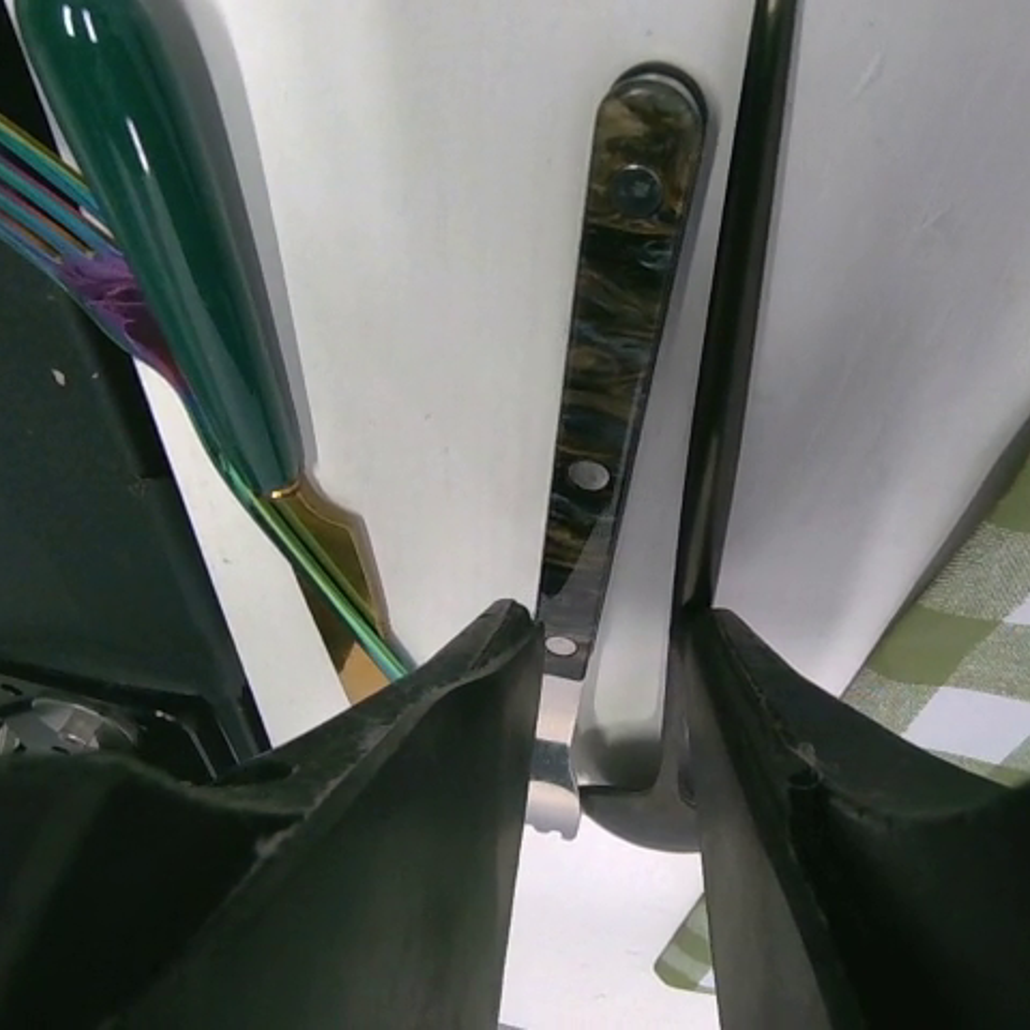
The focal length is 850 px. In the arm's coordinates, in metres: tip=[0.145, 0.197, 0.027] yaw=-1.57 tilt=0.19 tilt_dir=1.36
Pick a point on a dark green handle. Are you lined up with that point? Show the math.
Dark green handle: pixel (99, 54)
Where the gripper would land: (616, 591)
Gap right in the picture ~ -0.057 m
Gap up in the picture ~ 0.088 m
Picture right, in the arm's axes = (cos(yaw), sin(yaw)) = (cos(-1.57), sin(-1.57)) = (0.001, -1.000)
Picture up, in the arm's axes = (-sin(yaw), cos(yaw)) = (1.000, 0.001)
Move = gap right * picture right + gap up * picture up = -0.057 * (0.001, -1.000) + 0.088 * (1.000, 0.001) = (0.088, 0.057) m
Goal = tip + move = (0.145, 0.197) + (0.088, 0.057) = (0.233, 0.254) m
Length of the move = sqrt(0.088**2 + 0.057**2) = 0.105 m
Lined up (within 0.02 m)? 0.105 >= 0.02, so no
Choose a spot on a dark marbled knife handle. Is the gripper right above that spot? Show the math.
Dark marbled knife handle: pixel (653, 119)
Where the gripper would land: (616, 591)
Gap right in the picture ~ 0.004 m
Gap up in the picture ~ 0.083 m
Picture right, in the arm's axes = (cos(yaw), sin(yaw)) = (cos(-1.57), sin(-1.57)) = (0.001, -1.000)
Picture up, in the arm's axes = (-sin(yaw), cos(yaw)) = (1.000, 0.001)
Move = gap right * picture right + gap up * picture up = 0.004 * (0.001, -1.000) + 0.083 * (1.000, 0.001) = (0.083, -0.004) m
Goal = tip + move = (0.145, 0.197) + (0.083, -0.004) = (0.228, 0.193) m
Length of the move = sqrt(0.083**2 + (-0.004)**2) = 0.083 m
Lined up (within 0.02 m)? 0.083 >= 0.02, so no
